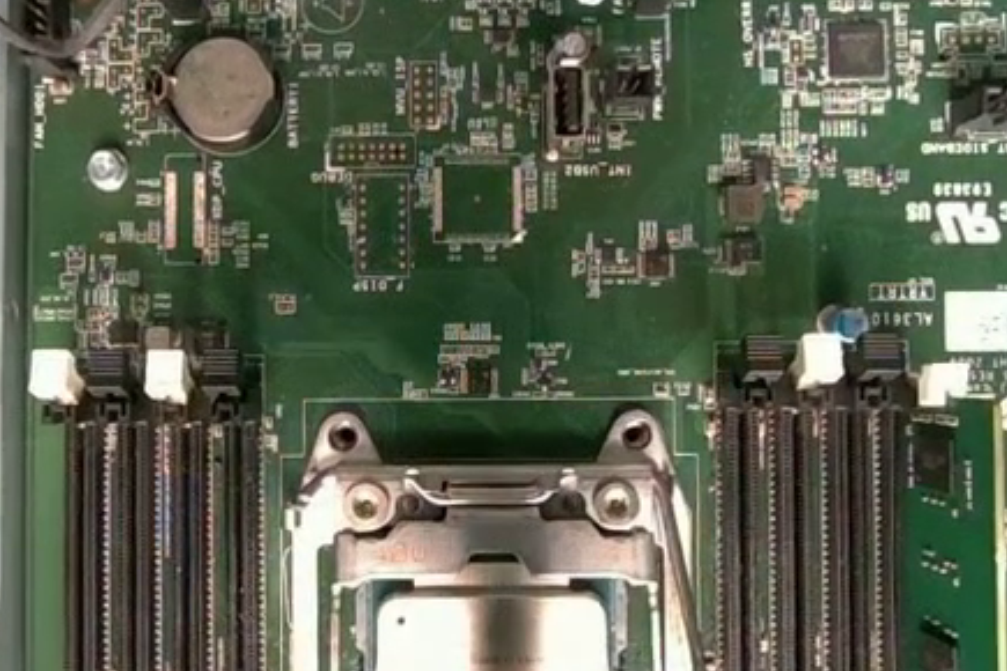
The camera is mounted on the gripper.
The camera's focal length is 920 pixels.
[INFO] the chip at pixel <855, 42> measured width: 11 mm.
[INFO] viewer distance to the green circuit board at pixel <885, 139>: 176 mm.
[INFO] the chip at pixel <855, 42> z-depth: 177 mm.
